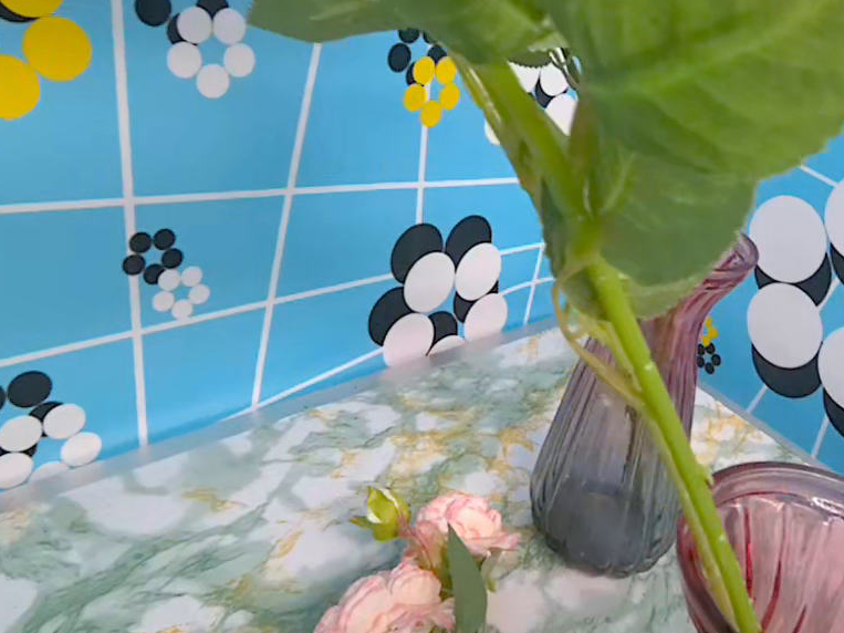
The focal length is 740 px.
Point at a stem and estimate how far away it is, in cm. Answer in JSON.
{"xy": [719, 563], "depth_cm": 20.1}
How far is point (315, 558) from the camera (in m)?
0.470
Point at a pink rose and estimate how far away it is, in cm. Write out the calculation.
Pixel: (460, 512)
Edge pixels: (409, 537), (501, 517)
Apparent size = √((501 - 409)² + (537 - 517)²) = 94 px
True size ≈ 5.5 cm
Distance = focal length × true size / apparent size = 740 × 5.5 / 94 = 43.3 cm
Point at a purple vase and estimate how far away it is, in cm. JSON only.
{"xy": [601, 476], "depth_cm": 46.5}
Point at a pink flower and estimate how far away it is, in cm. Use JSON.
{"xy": [394, 605], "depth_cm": 37.9}
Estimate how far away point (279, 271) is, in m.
0.586
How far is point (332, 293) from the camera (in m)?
0.630
